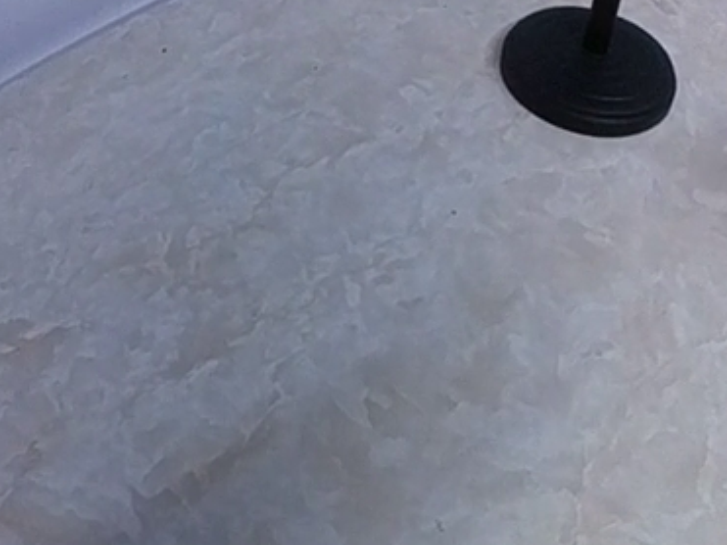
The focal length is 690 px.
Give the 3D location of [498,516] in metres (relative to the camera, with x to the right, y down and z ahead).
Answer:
(0.055, 0.099, 0.265)

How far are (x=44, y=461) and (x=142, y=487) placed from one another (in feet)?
0.169

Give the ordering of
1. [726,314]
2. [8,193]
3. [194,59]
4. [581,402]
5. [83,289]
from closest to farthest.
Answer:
[581,402] < [726,314] < [83,289] < [8,193] < [194,59]

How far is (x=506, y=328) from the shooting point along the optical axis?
0.314 m

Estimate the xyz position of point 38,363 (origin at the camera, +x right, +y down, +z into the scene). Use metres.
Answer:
(-0.160, 0.044, 0.313)

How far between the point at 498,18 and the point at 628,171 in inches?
6.01

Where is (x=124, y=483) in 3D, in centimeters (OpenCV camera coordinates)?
(-10.4, 9.1, 27.9)

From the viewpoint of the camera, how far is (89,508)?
27.3 cm

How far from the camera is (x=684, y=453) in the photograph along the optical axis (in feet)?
0.899

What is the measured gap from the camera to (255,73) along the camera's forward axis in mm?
421

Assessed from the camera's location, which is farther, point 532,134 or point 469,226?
point 532,134

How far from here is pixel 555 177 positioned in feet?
1.192

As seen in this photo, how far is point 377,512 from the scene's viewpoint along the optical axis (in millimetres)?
269

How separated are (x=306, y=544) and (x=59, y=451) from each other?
0.398 ft

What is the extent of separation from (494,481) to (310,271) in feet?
0.437

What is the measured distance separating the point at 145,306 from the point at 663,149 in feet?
0.977

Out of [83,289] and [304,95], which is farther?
[304,95]

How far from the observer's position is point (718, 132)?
0.381 m

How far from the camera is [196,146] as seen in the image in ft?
1.271

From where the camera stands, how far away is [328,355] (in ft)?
1.017

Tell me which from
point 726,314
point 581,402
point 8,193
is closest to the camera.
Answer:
point 581,402

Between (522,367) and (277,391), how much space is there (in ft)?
0.359

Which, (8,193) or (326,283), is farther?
(8,193)
